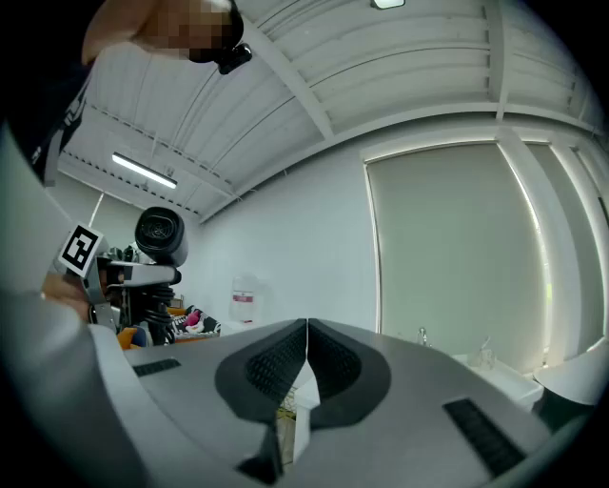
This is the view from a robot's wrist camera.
**Question:** distance camera the spot at (354,264)
**Answer:** 1.012 m

**Question:** What's the z-distance of the spot at (276,216) from the camera?
**Answer:** 1.681 m

**Question:** How far away from the viewer does the spot at (360,212) sit?
**Answer:** 1.119 m

**Question:** How far would I have to move to get from the spot at (354,264) to the spot at (426,219) in a straight line?
**Answer:** 0.704 m

**Question:** How far are the spot at (276,216) and the spot at (185,154) from each other?
**Answer:** 1.852 m

**Question:** Would the spot at (287,312) be more than 0.5 m from the camera in this shot?
**Answer:** yep

**Question:** How much distance separates the camera from the spot at (426,219)?
**Answer:** 0.941 m

**Question:** What distance is there between the spot at (360,212) and the spot at (287,312)?
**Answer:** 1.053 m

